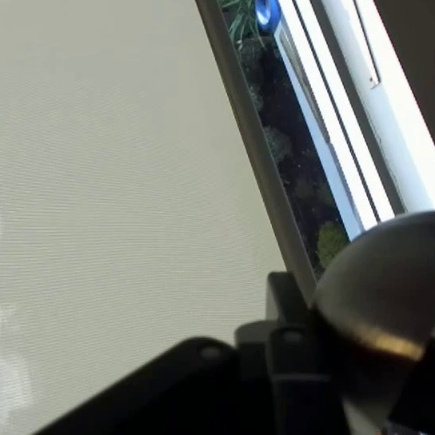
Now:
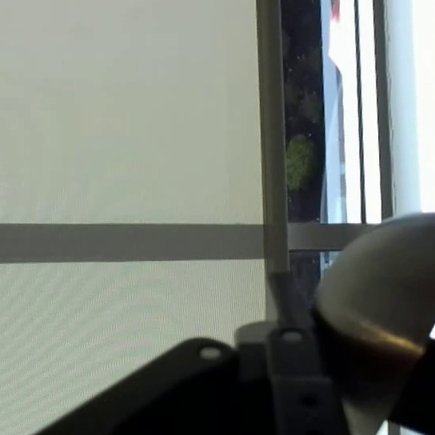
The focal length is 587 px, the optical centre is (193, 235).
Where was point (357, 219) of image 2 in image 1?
hidden
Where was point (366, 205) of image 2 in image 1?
hidden
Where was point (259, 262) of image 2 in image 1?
hidden
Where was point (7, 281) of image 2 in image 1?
out of view
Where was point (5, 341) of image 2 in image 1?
out of view
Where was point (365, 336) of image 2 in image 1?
on the gripper
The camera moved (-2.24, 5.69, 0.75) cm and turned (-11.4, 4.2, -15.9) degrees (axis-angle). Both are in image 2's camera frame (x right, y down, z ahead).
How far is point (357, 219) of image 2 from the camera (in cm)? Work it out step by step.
Same point in image 1: hidden, so can't triangulate
Estimated depth ≈ 111.1 cm
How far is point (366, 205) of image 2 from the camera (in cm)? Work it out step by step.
Same point in image 1: hidden, so can't triangulate
Estimated depth ≈ 109.7 cm
